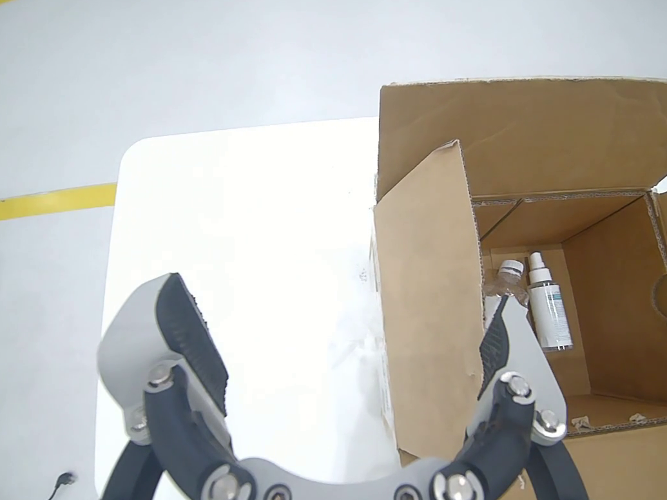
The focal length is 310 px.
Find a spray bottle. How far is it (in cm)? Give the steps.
Location: (548, 311)
Edge pixels: (534, 253), (558, 350)
Span in the image = sqrt((558 - 534)^2 + (350 - 253)^2) = 100 px
Real span: about 13.7 cm
Distance from the camera = focal length * real span / span in the image = 310 * 13.7 / 100 = 42.5 cm
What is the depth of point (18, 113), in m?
1.26
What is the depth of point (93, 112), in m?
1.25
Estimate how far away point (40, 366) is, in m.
1.04
